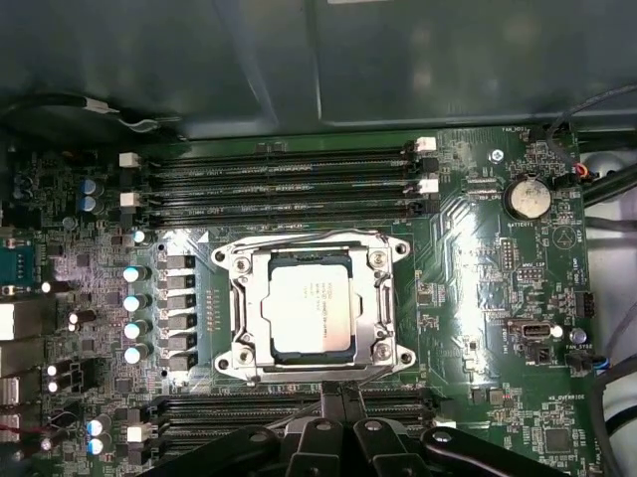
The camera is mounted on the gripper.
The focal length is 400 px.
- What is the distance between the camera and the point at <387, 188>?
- 203 millimetres.
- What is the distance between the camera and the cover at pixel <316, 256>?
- 201 millimetres.
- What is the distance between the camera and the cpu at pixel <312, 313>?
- 196 millimetres.
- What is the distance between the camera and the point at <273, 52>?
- 132 millimetres.
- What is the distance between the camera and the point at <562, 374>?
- 198 millimetres.
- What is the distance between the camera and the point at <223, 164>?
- 208 millimetres.
